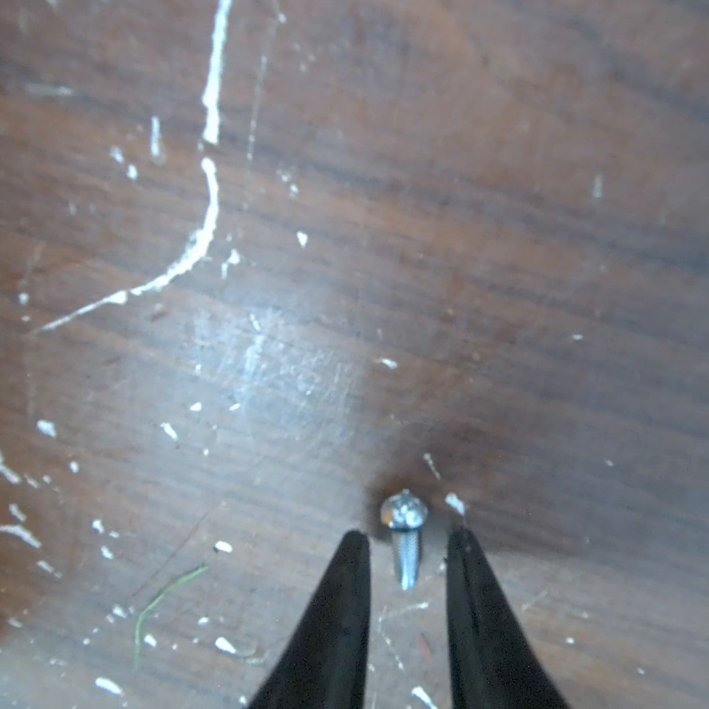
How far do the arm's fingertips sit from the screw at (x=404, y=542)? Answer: 0.004 metres
